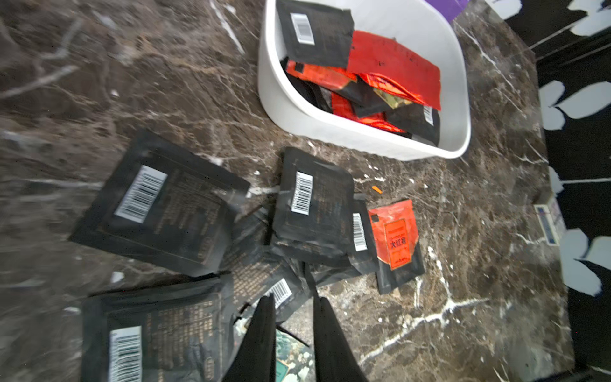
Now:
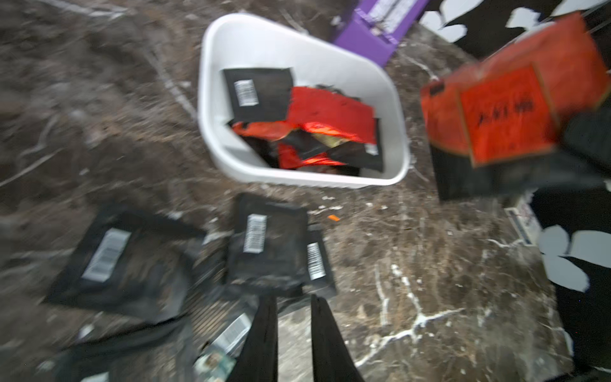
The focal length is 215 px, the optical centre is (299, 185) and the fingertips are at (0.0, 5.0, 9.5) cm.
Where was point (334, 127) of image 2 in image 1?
[398, 84]
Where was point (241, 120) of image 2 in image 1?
[296, 60]
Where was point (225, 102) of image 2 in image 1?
[279, 35]
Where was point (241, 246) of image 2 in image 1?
[288, 205]
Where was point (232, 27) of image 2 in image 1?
out of view
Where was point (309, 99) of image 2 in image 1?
[373, 47]
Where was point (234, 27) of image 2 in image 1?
out of view
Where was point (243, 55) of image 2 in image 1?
out of view
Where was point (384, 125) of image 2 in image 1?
[445, 93]
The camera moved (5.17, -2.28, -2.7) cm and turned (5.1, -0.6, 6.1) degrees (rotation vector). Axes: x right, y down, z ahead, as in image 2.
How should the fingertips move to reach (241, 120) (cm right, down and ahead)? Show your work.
Match in image 1: (296, 60)
Lens distortion: small
With the camera's turn undone = (296, 60) rotated by (-5.1, 0.6, -6.1) degrees = (287, 85)
Shift in x = 287 - 241 = 46 px
Pixels from centre = 287 - 299 = -12 px
Depth = (focal length * move right - pixels from centre * move ahead) / shift = (215 * 5.17 - (-12) * (-2.7)) / 46 = (1111.55 - 32.4) / 46 = 1079.15 / 46 = 23.5 cm
Right of the camera: about -6.4 cm
Down from the camera: about -6.7 cm
Offset = (right, down, depth) - fingertips = (-6.4, -6.7, 23.5) - (0.0, 5.0, 9.5) = (-6.4, -11.7, 14.0) cm
Between the fingers? no
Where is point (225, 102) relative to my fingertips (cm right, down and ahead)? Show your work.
Match in image 1: (279, 35)
Lens distortion: small
With the camera's turn undone = (279, 35) rotated by (-5.1, 0.6, -6.1) degrees = (268, 65)
Shift in x = 268 - 225 = 43 px
Pixels from centre = 268 - 299 = -31 px
Depth = (focal length * move right - pixels from centre * move ahead) / shift = (215 * 5.17 - (-31) * (-2.7)) / 43 = (1111.55 - 83.7) / 43 = 1027.85 / 43 = 23.9 cm
Right of the camera: about -8.3 cm
Down from the camera: about -8.7 cm
Offset = (right, down, depth) - fingertips = (-8.3, -8.7, 23.9) - (0.0, 5.0, 9.5) = (-8.3, -13.7, 14.4) cm
Between the fingers? no
